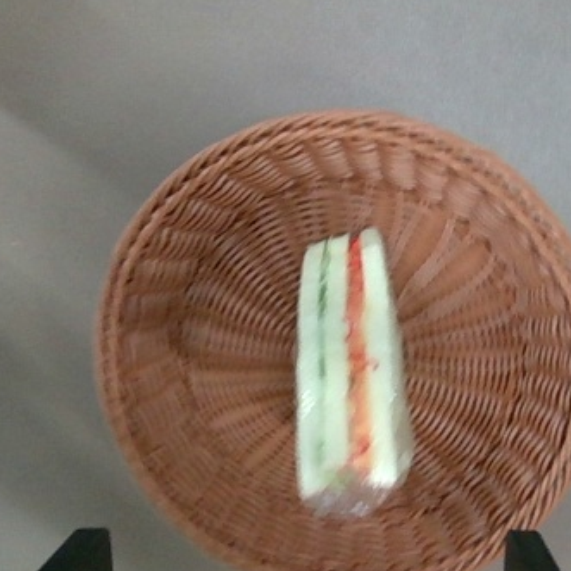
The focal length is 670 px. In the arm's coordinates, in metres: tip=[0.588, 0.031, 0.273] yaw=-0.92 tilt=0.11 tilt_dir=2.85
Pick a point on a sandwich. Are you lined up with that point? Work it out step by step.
Sandwich: at (354, 376)
Where the gripper would land: (368, 343)
Offset right in the image ≈ -0.007 m
Offset up in the image ≈ -0.014 m
Image right, in the arm's axes = (cos(yaw), sin(yaw)) = (cos(-0.92), sin(-0.92)) = (0.606, -0.796)
Image up, in the arm's axes = (-sin(yaw), cos(yaw)) = (0.796, 0.606)
Move = offset right · image right + offset up · image up = -0.007 · (0.606, -0.796) + (-0.014) · (0.796, 0.606) = (-0.015, -0.003) m
Target = tip + move = (0.588, 0.031) + (-0.015, -0.003) = (0.573, 0.028) m
Length of the move = √((-0.015)² + (-0.003)²) = 0.015 m
Lined up (within 0.02 m)? 0.015 < 0.02, so yes
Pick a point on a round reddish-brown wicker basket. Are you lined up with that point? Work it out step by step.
Round reddish-brown wicker basket: at (188, 351)
Where the gripper would land: (368, 343)
Offset right in the image ≈ -0.122 m
Offset up in the image ≈ -0.024 m
Image right, in the arm's axes = (cos(yaw), sin(yaw)) = (cos(-0.92), sin(-0.92)) = (0.606, -0.796)
Image up, in the arm's axes = (-sin(yaw), cos(yaw)) = (0.796, 0.606)
Move = offset right · image right + offset up · image up = -0.122 · (0.606, -0.796) + (-0.024) · (0.796, 0.606) = (-0.093, 0.083) m
Target = tip + move = (0.588, 0.031) + (-0.093, 0.083) = (0.495, 0.114) m
Length of the move = √((-0.093)² + 0.083²) = 0.125 m
Lined up (within 0.02 m)? 0.125 ≥ 0.02, so no
